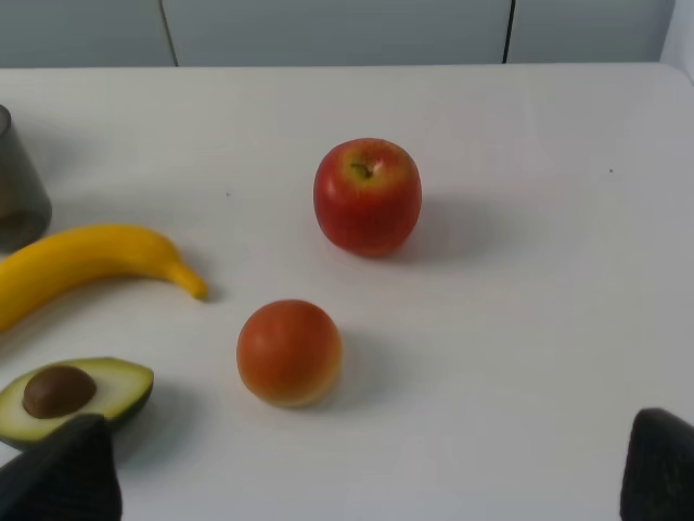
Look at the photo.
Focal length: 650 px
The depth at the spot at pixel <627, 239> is 491 mm.
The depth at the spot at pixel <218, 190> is 544 mm.
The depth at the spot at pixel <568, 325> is 441 mm.
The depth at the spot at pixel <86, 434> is 106 mm.
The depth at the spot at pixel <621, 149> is 560 mm.
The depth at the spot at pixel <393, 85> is 636 mm.
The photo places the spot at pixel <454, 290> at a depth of 465 mm.
